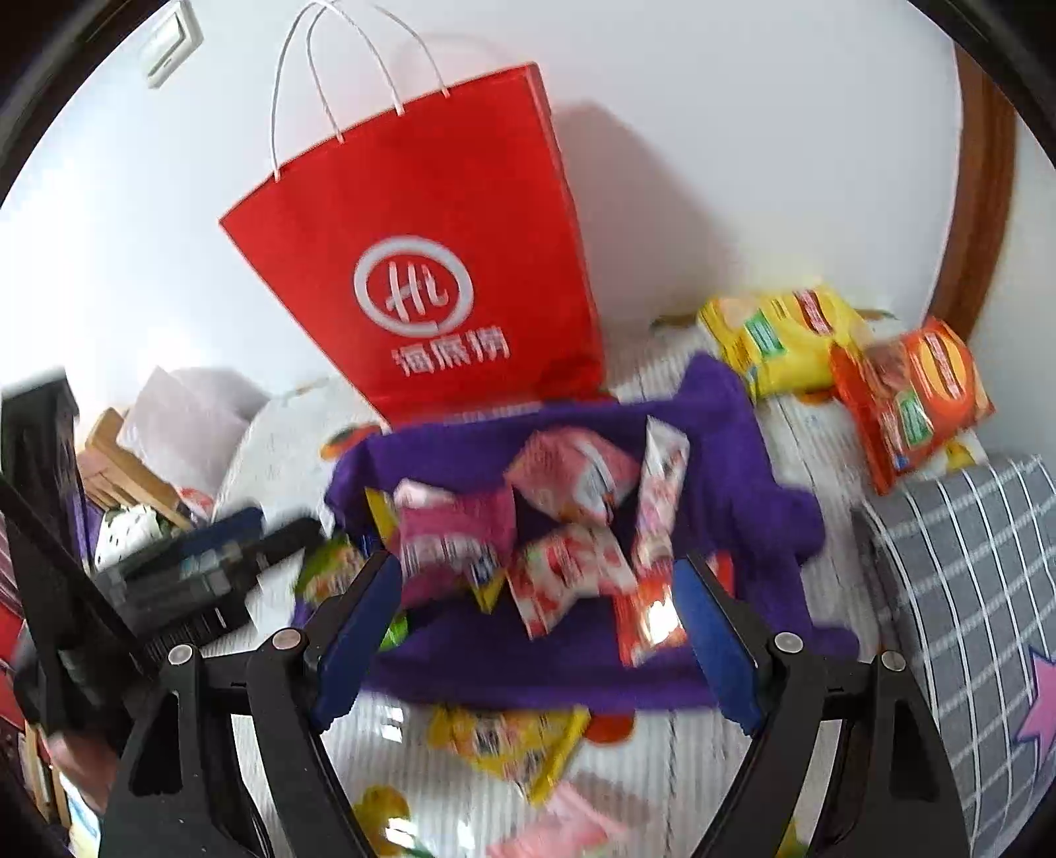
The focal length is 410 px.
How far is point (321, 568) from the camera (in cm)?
23.8
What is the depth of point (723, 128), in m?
0.234
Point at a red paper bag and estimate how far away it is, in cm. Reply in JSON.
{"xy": [420, 245], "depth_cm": 22.0}
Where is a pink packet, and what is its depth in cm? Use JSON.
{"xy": [566, 472], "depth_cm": 25.5}
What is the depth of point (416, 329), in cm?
28.2
